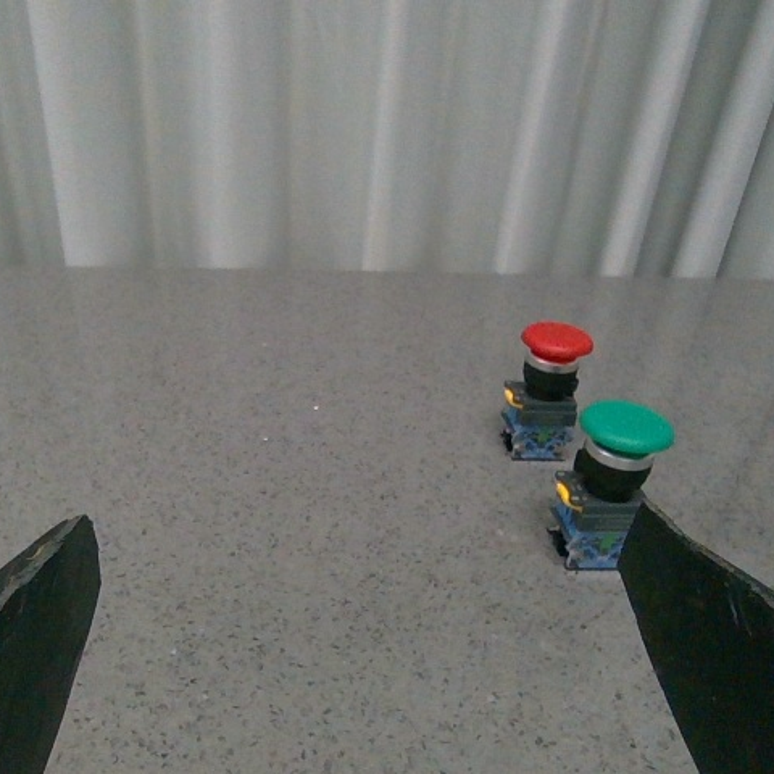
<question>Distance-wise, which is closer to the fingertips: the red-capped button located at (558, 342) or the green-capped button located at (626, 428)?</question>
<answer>the green-capped button</answer>
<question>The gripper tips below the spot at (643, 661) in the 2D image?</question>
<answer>no</answer>
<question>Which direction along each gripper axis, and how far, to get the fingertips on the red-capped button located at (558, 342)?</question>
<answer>right: 13.6 cm, down: 7.9 cm, forward: 23.9 cm</answer>
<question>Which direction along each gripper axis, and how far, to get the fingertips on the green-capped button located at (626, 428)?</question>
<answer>right: 13.3 cm, down: 7.8 cm, forward: 15.1 cm</answer>
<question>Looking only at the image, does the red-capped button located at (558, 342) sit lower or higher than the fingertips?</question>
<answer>higher</answer>
